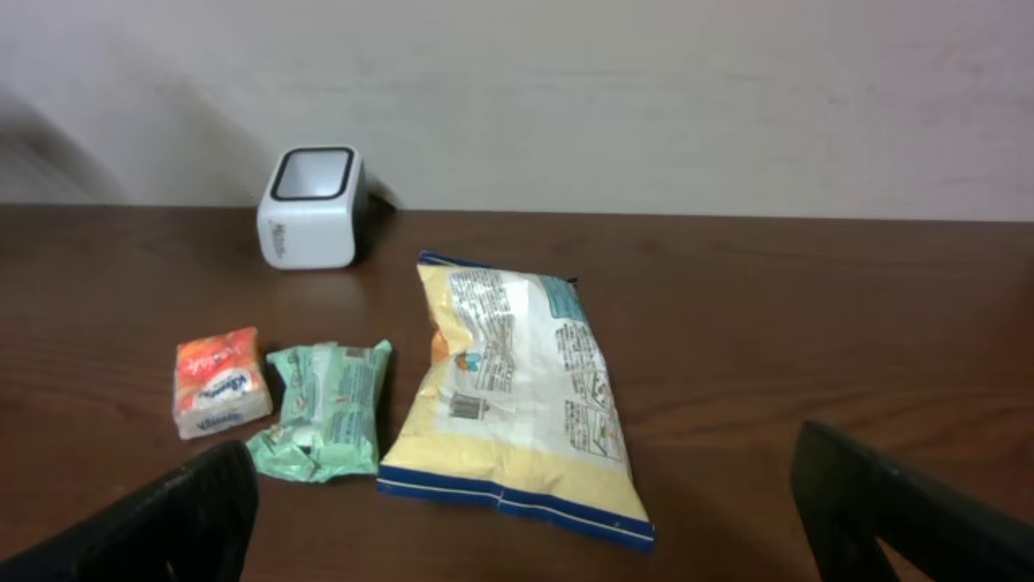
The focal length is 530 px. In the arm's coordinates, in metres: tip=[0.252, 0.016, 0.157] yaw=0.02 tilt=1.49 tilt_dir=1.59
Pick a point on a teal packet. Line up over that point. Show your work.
Teal packet: at (317, 447)
Spot straight below the gripper: below the image
Gap right in the image ≈ -0.105 m
Gap up in the image ≈ 0.134 m
Image right, in the arm's axes = (cos(yaw), sin(yaw)) = (cos(0.02), sin(0.02)) = (1.000, 0.020)
Image up, in the arm's axes = (-sin(yaw), cos(yaw)) = (-0.020, 1.000)
Move = gap right × image right + gap up × image up = -0.105 × (1.000, 0.020) + 0.134 × (-0.020, 1.000) = (-0.108, 0.132) m
New position = tip + move = (0.252, 0.016) + (-0.108, 0.132) = (0.144, 0.148) m
Length of the move = √((-0.108)² + 0.132²) = 0.171 m
Already lined up (within 0.02 m)? 0.171 ≥ 0.02, so no
